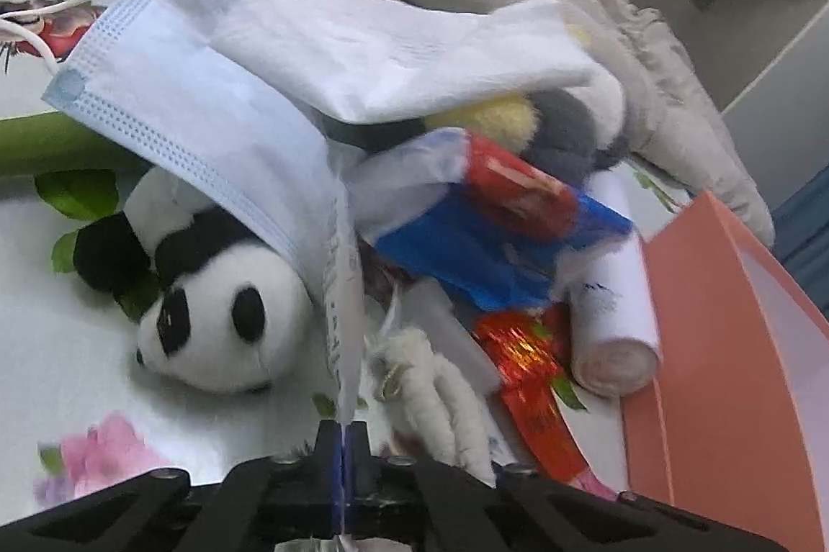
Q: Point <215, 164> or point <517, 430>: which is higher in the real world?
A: point <215, 164>
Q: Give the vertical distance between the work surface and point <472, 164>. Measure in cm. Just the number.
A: 9.4
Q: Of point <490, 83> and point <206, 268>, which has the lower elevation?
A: point <206, 268>
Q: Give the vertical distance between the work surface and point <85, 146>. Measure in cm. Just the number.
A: 2.0
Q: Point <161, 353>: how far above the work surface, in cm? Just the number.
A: 2.5
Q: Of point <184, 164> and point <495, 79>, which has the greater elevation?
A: point <495, 79>
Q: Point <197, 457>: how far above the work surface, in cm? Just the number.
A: 0.0
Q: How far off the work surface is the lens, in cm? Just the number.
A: 19.4
